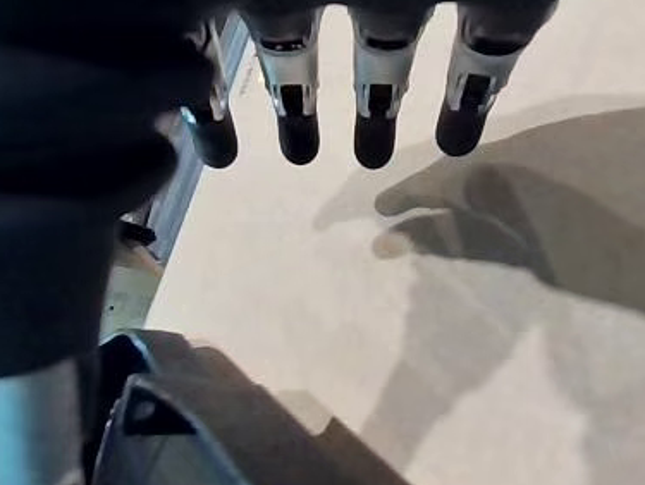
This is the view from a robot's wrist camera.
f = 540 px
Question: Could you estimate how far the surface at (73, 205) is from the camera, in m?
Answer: It's roughly 0.063 m from the lens.

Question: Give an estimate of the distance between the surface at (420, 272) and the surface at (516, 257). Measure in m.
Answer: Estimated: 0.037 m.

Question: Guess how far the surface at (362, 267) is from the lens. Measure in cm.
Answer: About 21.8 cm.

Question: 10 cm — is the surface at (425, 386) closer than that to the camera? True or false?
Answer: false

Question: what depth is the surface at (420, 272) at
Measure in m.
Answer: 0.195 m, roughly.

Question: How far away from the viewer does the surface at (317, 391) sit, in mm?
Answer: That's 216 mm.

